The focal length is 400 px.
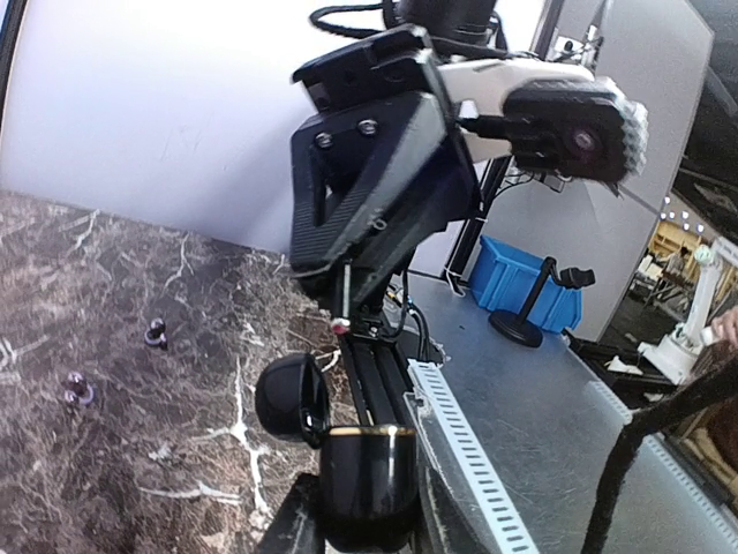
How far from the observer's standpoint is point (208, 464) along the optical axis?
10.00 inches

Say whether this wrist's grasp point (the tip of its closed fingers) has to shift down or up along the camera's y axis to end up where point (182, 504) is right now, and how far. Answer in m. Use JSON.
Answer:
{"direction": "down", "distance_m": 0.095}

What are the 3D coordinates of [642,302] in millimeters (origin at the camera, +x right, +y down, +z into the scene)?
(4093, 351, 4710)

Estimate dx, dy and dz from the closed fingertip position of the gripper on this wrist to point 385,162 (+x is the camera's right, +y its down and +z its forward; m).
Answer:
(0.006, -0.093, 0.038)

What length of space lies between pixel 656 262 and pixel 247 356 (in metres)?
6.137

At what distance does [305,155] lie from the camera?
0.156 m

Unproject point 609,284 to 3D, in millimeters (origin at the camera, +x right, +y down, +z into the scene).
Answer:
(884, 21, 1212)

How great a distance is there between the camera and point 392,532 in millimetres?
68

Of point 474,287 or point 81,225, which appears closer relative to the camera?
point 81,225

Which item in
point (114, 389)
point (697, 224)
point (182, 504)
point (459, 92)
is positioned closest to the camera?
point (459, 92)

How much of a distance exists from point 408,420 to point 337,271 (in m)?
0.297

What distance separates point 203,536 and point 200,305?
29.1cm

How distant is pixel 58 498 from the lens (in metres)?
0.173

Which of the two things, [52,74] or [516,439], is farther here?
[52,74]

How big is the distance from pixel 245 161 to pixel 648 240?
4.496ft

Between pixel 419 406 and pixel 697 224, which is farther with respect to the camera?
pixel 697 224

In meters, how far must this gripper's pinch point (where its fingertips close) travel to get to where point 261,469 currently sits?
0.212

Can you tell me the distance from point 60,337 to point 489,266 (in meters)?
0.711

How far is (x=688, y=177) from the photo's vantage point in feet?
13.254

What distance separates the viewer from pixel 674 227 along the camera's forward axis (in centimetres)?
444.4

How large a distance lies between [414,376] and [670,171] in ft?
4.406

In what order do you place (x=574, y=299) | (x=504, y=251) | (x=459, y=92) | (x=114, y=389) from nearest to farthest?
(x=459, y=92) → (x=114, y=389) → (x=574, y=299) → (x=504, y=251)

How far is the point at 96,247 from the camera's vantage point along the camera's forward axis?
0.466 m

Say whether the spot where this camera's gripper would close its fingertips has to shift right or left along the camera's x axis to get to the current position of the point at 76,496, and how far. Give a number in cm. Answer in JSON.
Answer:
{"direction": "left", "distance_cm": 18.4}

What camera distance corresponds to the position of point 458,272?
828 millimetres

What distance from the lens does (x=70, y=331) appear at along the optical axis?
1.021ft

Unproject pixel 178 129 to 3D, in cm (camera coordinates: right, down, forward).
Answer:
(-32.1, -26.3, 61.7)
